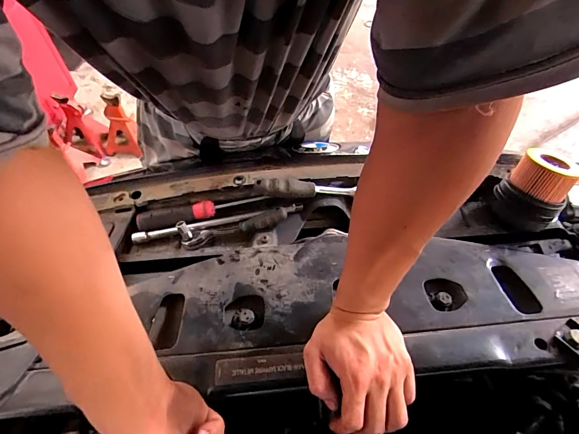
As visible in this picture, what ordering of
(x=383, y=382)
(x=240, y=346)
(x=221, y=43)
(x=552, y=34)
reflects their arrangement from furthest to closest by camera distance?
(x=240, y=346) > (x=383, y=382) > (x=221, y=43) > (x=552, y=34)

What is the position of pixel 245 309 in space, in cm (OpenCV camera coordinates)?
(-5.2, 10.9, 41.9)

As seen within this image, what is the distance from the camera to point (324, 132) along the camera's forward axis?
656 mm

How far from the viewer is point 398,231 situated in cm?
26.4

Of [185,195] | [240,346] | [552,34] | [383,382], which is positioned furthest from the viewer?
[185,195]

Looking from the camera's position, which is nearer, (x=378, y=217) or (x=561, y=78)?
(x=561, y=78)

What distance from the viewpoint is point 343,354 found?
333 mm

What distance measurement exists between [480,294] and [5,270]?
18.08 inches

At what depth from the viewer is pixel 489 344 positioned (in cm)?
38.4

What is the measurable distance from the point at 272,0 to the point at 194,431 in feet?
1.168

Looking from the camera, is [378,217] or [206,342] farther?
[206,342]

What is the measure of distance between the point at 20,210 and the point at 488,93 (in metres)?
0.286

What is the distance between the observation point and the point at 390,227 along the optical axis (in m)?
0.264

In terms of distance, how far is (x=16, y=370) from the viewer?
0.365m

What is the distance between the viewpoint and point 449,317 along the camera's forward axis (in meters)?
0.406

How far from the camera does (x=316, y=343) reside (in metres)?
0.352

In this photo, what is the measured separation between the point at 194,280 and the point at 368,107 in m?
1.706

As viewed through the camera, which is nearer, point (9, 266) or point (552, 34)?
point (552, 34)

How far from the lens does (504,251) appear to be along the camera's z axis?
0.469 meters

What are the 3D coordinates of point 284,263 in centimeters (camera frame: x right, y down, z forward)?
(-0.6, 6.1, 45.7)

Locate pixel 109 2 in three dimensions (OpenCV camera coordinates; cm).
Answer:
(-11.2, -13.3, 22.1)

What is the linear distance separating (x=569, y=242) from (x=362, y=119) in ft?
4.862

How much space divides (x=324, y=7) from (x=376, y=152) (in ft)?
0.359
